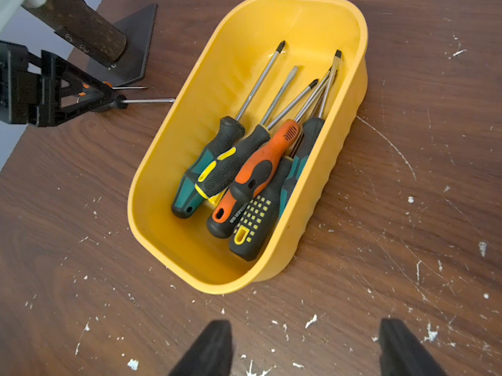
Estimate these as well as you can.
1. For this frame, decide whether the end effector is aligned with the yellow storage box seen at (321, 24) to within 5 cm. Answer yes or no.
no
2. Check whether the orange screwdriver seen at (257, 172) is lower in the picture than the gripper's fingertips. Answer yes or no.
no
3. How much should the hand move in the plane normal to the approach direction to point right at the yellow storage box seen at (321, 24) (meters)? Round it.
0.03 right; 0.08 up
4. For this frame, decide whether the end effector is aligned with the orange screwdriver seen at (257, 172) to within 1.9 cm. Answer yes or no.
no
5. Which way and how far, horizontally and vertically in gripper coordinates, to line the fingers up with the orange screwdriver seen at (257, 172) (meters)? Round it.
0.03 left; 0.03 down
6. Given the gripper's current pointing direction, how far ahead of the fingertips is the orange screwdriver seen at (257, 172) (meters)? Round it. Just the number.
0.17
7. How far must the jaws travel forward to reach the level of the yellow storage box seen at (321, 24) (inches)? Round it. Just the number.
10
